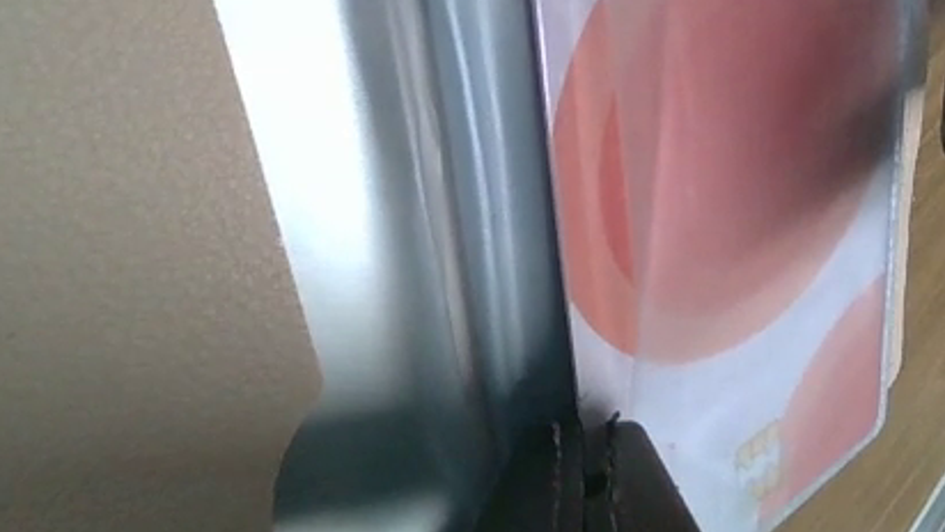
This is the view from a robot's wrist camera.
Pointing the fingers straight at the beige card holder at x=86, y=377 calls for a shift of 3 cm to the left and 3 cm up.
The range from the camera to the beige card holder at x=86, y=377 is 6 cm.
